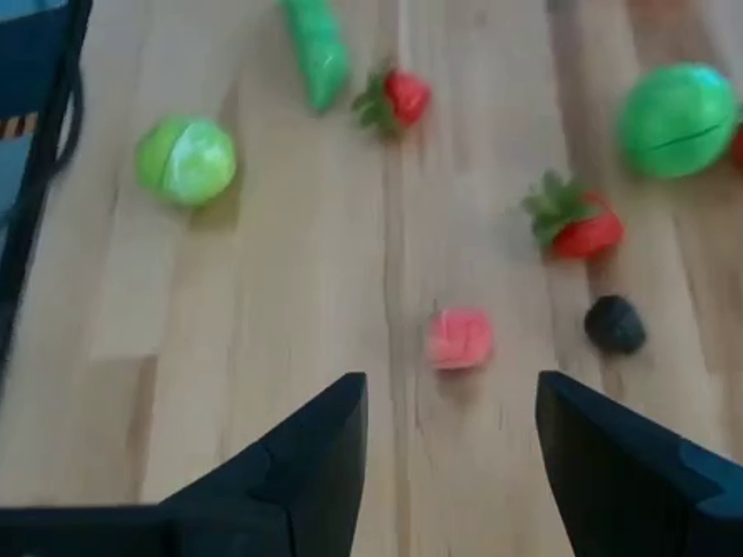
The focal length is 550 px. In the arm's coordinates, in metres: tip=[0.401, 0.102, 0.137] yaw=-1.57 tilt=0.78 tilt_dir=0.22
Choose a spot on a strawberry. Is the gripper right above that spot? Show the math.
Strawberry: at (577, 225)
Where the gripper would land: (496, 467)
Offset right in the image ≈ 0.043 m
Offset up in the image ≈ 0.100 m
Image right, in the arm's axes = (cos(yaw), sin(yaw)) = (cos(-1.57), sin(-1.57)) = (0.001, -1.000)
Image up, in the arm's axes = (-sin(yaw), cos(yaw)) = (1.000, 0.001)
Move = offset right × image right + offset up × image up = 0.043 × (0.001, -1.000) + 0.100 × (1.000, 0.001) = (0.100, -0.043) m
Goal = tip + move = (0.401, 0.102) + (0.100, -0.043) = (0.501, 0.059) m
Length of the move = √(0.100² + (-0.043)²) = 0.109 m
Lined up (within 0.02 m)? 0.109 ≥ 0.02, so no
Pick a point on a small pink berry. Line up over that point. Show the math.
Small pink berry: at (458, 332)
Where the gripper would land: (496, 467)
Offset right in the image ≈ -0.012 m
Offset up in the image ≈ 0.055 m
Image right, in the arm's axes = (cos(yaw), sin(yaw)) = (cos(-1.57), sin(-1.57)) = (0.001, -1.000)
Image up, in the arm's axes = (-sin(yaw), cos(yaw)) = (1.000, 0.001)
Move = offset right × image right + offset up × image up = -0.012 × (0.001, -1.000) + 0.055 × (1.000, 0.001) = (0.055, 0.012) m
Goal = tip + move = (0.401, 0.102) + (0.055, 0.012) = (0.456, 0.114) m
Length of the move = √(0.055² + 0.012²) = 0.056 m
Lined up before moving (within 0.02 m)? 0.056 ≥ 0.02, so no
